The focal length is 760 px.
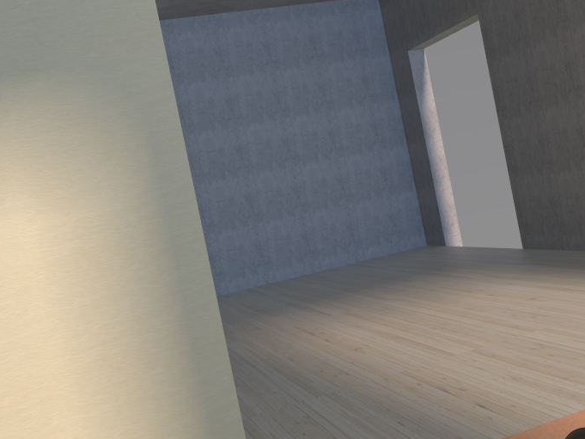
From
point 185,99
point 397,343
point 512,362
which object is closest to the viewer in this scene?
point 512,362

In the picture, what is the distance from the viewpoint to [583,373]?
284 centimetres

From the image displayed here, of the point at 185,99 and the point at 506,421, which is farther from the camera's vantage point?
the point at 185,99

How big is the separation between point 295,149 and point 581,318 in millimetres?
4604

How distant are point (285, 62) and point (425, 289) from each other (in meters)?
3.37

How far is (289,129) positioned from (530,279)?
357 cm

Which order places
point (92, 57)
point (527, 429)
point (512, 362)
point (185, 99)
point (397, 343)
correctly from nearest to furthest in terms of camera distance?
point (92, 57), point (527, 429), point (512, 362), point (397, 343), point (185, 99)

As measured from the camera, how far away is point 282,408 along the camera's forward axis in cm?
326

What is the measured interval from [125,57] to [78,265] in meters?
0.62

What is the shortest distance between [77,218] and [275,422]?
1.31 m

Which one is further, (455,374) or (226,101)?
(226,101)

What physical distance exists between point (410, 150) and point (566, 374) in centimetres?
550

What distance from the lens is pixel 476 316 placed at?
13.8 feet

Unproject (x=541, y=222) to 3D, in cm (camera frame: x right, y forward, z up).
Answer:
(204, 611, -2)

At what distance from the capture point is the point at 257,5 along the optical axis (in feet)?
25.1

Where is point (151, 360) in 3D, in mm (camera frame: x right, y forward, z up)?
(-410, 2273, -412)

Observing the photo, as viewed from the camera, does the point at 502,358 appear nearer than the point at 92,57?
No

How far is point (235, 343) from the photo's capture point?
495 cm

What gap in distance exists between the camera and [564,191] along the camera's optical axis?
5.73 meters

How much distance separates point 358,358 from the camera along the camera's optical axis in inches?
151

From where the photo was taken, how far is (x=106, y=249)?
224 cm

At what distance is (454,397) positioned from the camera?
9.49ft

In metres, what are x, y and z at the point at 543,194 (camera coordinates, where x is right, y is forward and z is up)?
(2.02, 6.01, 0.20)
